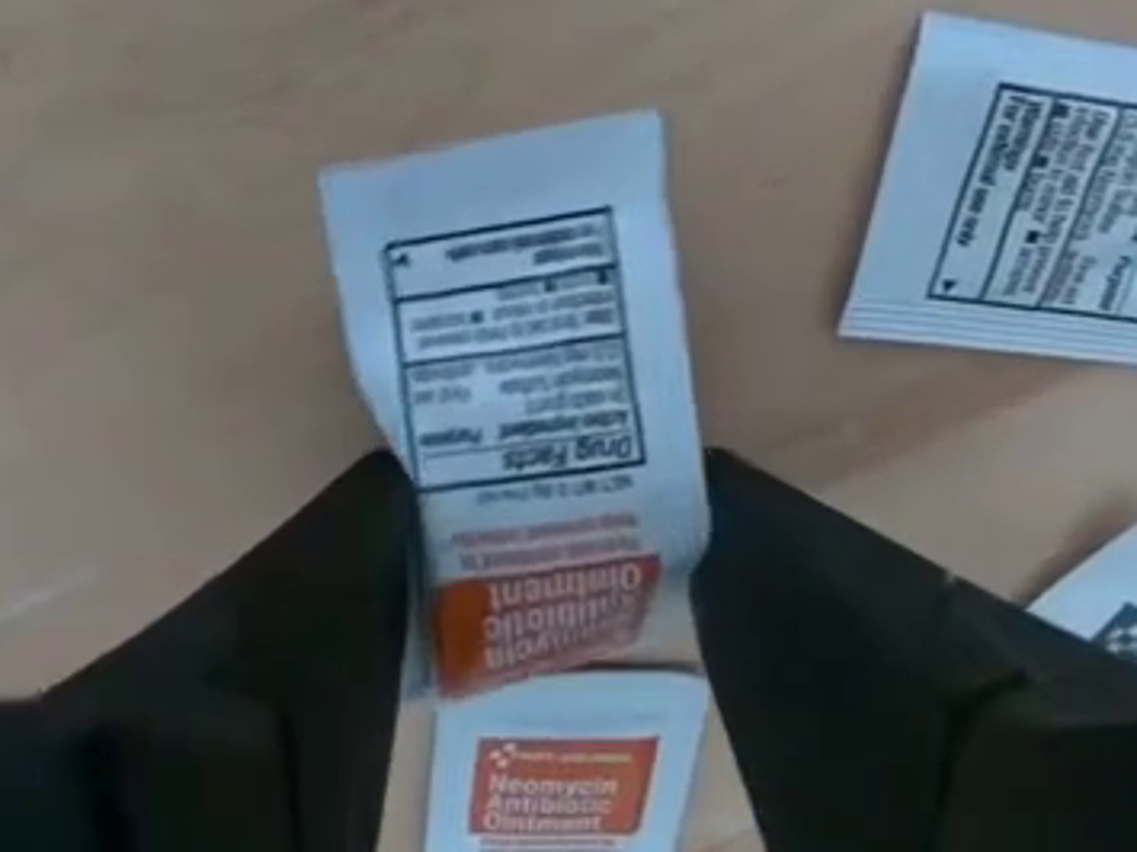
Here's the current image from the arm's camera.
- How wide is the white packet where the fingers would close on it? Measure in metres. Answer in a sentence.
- In reality, the white packet is 0.029 m wide.
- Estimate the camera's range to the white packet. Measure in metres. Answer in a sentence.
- The distance between the lens and the white packet is 0.096 m.
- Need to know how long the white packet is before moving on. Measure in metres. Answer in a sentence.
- The overall length of the white packet works out to 0.053 m.
